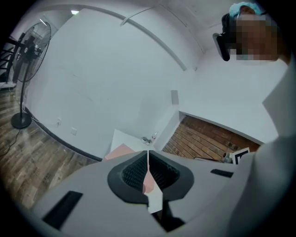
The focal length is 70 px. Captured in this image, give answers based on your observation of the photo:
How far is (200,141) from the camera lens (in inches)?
27.56

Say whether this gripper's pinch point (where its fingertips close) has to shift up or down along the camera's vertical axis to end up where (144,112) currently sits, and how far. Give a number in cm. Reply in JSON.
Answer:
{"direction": "up", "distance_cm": 12.6}

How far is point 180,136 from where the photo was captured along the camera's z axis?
37.72 inches

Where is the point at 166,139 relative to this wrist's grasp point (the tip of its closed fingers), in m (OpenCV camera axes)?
(0.293, 0.290, 0.972)

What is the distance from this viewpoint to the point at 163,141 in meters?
1.076

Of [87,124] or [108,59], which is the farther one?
[87,124]

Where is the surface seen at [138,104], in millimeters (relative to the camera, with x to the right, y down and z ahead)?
(-115, -175, 926)

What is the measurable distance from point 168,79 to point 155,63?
30.1cm

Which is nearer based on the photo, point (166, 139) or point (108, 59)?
point (108, 59)

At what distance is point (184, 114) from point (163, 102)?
401mm

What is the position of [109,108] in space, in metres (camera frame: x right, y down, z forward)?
(-0.474, -0.116, 0.804)

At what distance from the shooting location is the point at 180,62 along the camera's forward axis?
35.75 inches

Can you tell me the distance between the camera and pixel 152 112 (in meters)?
1.023

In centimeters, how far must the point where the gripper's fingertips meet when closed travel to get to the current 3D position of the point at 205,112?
86.3

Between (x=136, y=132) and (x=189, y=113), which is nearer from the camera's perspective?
(x=189, y=113)

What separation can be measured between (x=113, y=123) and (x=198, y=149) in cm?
110.4

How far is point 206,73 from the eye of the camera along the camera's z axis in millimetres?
830

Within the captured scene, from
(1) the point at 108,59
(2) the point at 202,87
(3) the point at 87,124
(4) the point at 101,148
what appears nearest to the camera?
(1) the point at 108,59

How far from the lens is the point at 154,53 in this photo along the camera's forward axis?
2.560 feet

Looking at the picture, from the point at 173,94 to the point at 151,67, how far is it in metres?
0.509

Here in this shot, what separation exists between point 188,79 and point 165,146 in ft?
4.079

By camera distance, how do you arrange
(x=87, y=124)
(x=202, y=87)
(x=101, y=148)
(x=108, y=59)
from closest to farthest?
(x=108, y=59), (x=87, y=124), (x=202, y=87), (x=101, y=148)

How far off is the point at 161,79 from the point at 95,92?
2.910 feet

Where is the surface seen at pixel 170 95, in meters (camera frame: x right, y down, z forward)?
(0.356, -0.355, 1.059)

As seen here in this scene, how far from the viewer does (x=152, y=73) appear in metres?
0.865

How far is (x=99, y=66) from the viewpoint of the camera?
62.0cm

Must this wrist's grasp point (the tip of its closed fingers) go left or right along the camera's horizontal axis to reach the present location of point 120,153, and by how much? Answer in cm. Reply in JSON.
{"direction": "left", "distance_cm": 18.9}
